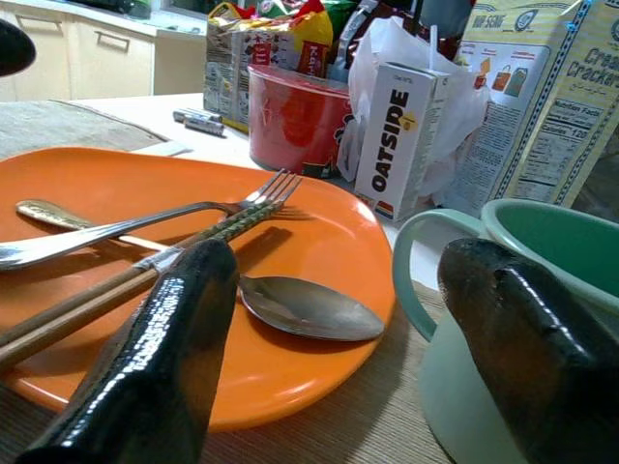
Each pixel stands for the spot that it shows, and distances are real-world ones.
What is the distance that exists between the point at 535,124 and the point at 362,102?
0.127m

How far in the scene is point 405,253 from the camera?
175 mm

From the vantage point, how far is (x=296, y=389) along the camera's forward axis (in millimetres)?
128

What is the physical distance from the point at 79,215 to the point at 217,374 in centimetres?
17.4

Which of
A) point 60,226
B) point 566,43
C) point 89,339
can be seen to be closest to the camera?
point 89,339

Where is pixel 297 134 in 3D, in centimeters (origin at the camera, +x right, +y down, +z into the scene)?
(-1.1, -8.2, 34.8)

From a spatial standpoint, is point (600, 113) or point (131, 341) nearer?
point (131, 341)

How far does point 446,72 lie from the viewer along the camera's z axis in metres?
0.286

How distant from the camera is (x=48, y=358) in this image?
0.397 feet

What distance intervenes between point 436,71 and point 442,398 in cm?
22.6

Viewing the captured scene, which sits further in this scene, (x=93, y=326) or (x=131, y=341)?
(x=93, y=326)

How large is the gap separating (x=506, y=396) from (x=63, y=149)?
0.280 m

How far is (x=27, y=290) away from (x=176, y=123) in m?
0.339

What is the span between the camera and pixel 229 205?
24.5 cm

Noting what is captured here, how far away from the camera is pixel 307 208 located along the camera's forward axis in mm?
277

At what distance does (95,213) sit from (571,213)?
23.3 cm

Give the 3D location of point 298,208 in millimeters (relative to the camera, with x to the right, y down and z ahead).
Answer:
(-8, -13, 276)

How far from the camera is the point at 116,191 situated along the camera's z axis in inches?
9.63

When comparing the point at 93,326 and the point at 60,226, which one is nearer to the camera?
the point at 93,326

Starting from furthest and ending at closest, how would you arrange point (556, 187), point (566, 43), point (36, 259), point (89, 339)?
point (556, 187), point (566, 43), point (36, 259), point (89, 339)

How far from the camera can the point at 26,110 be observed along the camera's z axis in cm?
36.2

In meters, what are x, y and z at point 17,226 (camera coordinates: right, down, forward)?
(-0.140, 0.000, 0.186)

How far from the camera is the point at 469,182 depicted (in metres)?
0.317
